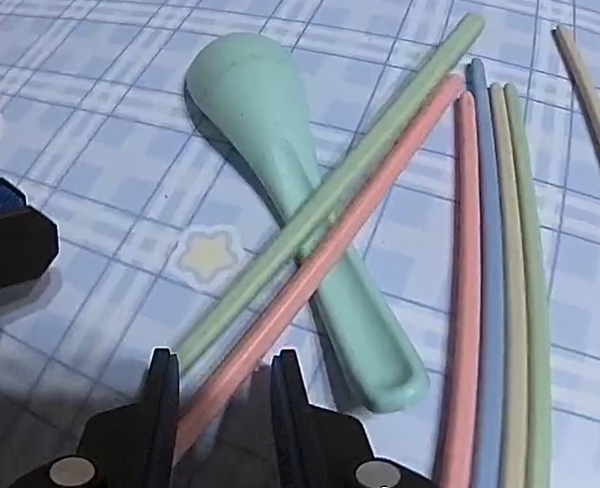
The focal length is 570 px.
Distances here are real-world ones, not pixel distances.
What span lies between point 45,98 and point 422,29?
0.487 ft

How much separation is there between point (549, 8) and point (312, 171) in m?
0.133

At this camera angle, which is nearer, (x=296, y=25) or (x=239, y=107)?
(x=239, y=107)

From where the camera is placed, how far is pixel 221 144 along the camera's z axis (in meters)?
0.180

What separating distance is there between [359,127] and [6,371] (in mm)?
130

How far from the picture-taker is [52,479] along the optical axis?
73 mm

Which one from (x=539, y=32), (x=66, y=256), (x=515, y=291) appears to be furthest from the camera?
(x=539, y=32)

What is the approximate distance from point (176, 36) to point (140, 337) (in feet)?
0.418

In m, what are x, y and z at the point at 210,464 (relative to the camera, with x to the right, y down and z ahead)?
(-0.020, 0.052, 0.127)

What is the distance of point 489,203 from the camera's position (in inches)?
6.16

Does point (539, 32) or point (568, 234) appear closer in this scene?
point (568, 234)

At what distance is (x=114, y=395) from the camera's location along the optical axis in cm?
13.8

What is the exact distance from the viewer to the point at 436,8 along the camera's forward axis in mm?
209

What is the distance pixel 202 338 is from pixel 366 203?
0.186 feet

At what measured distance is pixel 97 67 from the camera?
0.209 m

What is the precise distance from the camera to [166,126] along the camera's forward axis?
187 millimetres

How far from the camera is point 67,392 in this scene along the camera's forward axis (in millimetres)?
139

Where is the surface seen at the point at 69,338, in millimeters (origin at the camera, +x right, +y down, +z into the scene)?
(-63, 27, 147)

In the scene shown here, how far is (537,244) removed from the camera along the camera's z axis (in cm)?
14.7

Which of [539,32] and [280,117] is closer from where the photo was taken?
[280,117]

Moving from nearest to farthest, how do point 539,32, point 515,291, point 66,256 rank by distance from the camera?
point 515,291 < point 66,256 < point 539,32

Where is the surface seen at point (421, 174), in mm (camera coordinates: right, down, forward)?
(36, -20, 167)

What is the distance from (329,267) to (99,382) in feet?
0.219
